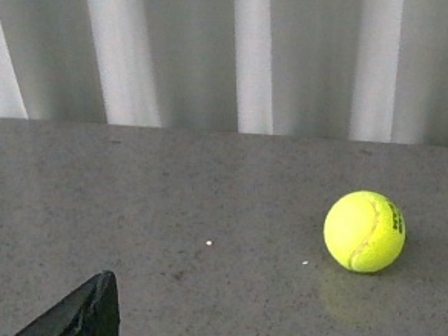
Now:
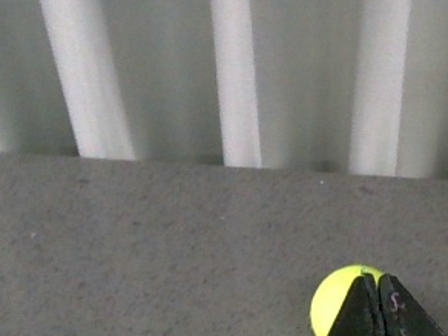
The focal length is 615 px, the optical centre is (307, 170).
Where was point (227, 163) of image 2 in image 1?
[242, 130]
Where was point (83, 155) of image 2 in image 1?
[113, 123]
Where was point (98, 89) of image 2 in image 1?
[131, 61]
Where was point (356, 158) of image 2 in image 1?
[356, 126]
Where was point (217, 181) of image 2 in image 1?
[234, 144]
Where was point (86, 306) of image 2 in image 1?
[126, 233]
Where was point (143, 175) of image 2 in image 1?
[168, 138]
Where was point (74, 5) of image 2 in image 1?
out of view
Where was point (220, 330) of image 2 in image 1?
[244, 251]
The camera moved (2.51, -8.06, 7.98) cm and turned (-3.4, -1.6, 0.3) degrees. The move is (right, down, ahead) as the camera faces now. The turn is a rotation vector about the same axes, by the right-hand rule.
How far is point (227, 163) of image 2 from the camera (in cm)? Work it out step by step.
In image 1: (242, 130)
Lens distortion: small
With the camera's turn undone = (242, 130) rotated by (3.4, 1.6, -0.3) degrees = (259, 94)
Parallax in y = 94 − 163 = -69 px
Pixels from centre = 94 − 170 = -76 px
Depth = (focal length × move down − pixels from centre × move ahead) / parallax = (615 × (-8.06) − (-76) × 7.98) / (-69) = (-4956.9 − (-606.48)) / (-69) = -4350.42 / (-69) = 63.0 cm
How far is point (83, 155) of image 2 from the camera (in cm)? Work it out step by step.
In image 1: (113, 123)
Lens distortion: small
With the camera's turn undone = (113, 123) rotated by (3.4, 1.6, -0.3) degrees = (130, 88)
Parallax in y = 88 − 155 = -67 px
Pixels from centre = 88 − 170 = -82 px
Depth = (focal length × move down − pixels from centre × move ahead) / parallax = (615 × (-8.06) − (-82) × 7.98) / (-67) = (-4956.9 − (-654.36)) / (-67) = -4302.54 / (-67) = 64.2 cm
